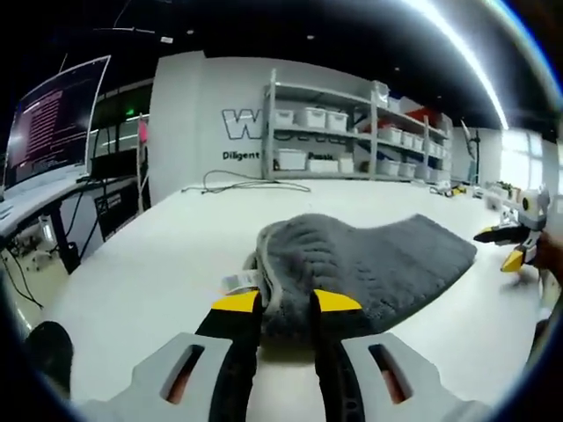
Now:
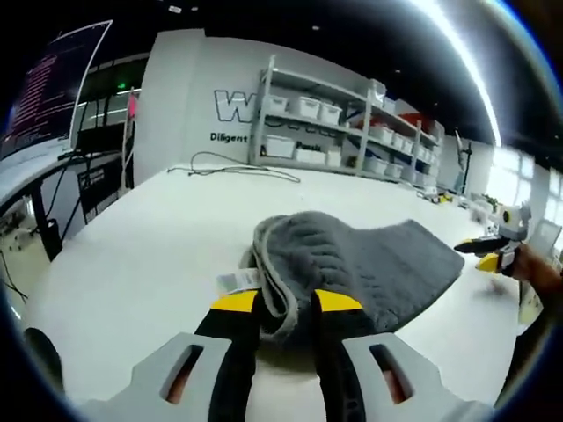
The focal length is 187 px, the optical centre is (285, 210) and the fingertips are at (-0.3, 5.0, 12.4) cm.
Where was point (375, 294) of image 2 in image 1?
[370, 286]
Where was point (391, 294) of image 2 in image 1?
[387, 286]
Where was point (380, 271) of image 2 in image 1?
[380, 265]
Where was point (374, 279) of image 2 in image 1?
[370, 272]
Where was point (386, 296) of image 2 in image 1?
[382, 287]
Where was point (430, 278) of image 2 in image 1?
[436, 268]
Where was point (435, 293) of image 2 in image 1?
[440, 282]
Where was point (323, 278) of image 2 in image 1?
[312, 271]
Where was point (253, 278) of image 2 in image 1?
[254, 278]
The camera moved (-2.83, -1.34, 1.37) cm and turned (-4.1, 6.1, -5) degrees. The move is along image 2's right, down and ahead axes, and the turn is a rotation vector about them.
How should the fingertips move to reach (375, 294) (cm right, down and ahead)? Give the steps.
In image 1: (370, 286)
Lens distortion: too large to triangulate
Estimated depth ≈ 14.7 cm
Right of the camera ≈ 8.4 cm
Down from the camera ≈ 7.8 cm
Offset = (right, down, depth) − fingertips = (8.4, 7.8, 14.7) − (-0.3, 5.0, 12.4) = (8.7, 2.8, 2.3) cm
Between the fingers? no
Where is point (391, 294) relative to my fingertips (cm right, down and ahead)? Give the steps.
In image 1: (387, 286)
Lens distortion: too large to triangulate
Estimated depth ≈ 14.8 cm
Right of the camera ≈ 10.4 cm
Down from the camera ≈ 8.3 cm
Offset = (right, down, depth) − fingertips = (10.4, 8.3, 14.8) − (-0.3, 5.0, 12.4) = (10.7, 3.3, 2.4) cm
Between the fingers? no
